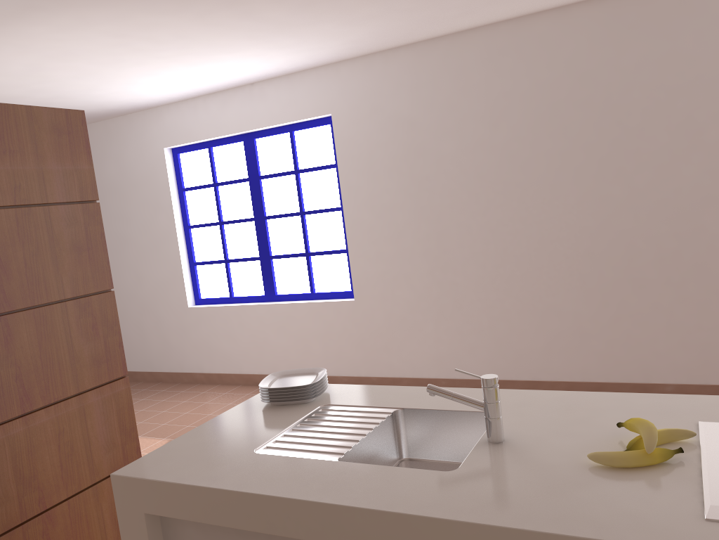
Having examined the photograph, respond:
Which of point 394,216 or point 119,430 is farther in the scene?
point 394,216

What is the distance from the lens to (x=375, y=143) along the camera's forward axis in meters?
4.57

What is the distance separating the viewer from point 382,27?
12.5 ft

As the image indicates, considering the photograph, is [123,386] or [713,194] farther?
[713,194]

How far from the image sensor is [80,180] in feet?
8.85

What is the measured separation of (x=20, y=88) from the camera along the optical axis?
424 cm

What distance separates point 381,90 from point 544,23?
1.18m

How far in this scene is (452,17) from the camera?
150 inches

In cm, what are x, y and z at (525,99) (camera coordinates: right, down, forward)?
(108, -110, 404)

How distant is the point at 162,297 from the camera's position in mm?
5772

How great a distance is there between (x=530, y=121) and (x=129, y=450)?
3.05 metres

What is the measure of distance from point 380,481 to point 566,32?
335 centimetres

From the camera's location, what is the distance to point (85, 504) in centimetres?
262

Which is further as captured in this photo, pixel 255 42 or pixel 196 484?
pixel 255 42

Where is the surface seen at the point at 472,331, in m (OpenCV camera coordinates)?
(0.80, 0.44, 4.45)

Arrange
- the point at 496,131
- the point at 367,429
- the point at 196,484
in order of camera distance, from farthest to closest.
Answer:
the point at 496,131, the point at 367,429, the point at 196,484

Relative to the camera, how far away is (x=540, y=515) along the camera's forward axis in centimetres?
123

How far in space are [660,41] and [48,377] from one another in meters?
3.68

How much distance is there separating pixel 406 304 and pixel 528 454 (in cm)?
315

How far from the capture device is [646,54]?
3.69 metres

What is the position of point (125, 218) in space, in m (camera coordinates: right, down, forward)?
(-2.19, -0.48, 5.84)

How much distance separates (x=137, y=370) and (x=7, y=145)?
13.2ft

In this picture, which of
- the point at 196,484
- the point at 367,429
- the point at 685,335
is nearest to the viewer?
the point at 196,484
